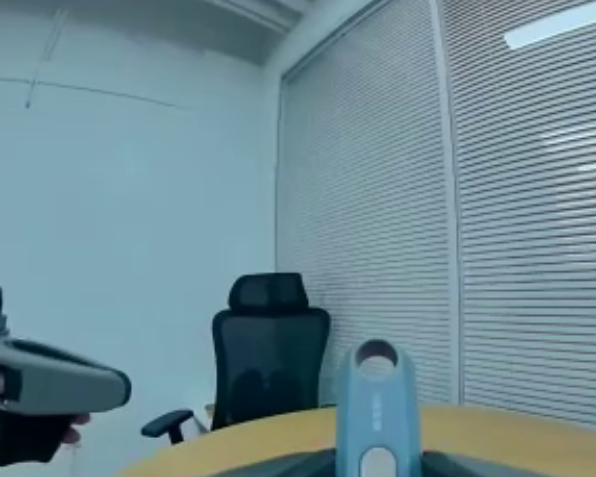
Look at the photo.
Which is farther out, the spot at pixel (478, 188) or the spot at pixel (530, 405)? The spot at pixel (478, 188), I'd say.
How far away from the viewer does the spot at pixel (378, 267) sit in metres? That's 1.162 metres.
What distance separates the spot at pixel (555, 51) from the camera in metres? Its depth is about 0.657 metres.
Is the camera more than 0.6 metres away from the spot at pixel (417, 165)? Yes
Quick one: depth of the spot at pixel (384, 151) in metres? Roughly 1.196 metres from the viewpoint.
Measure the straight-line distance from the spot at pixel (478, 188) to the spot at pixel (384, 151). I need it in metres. It comes to 0.450 metres.
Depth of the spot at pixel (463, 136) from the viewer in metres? That's 0.894 metres.
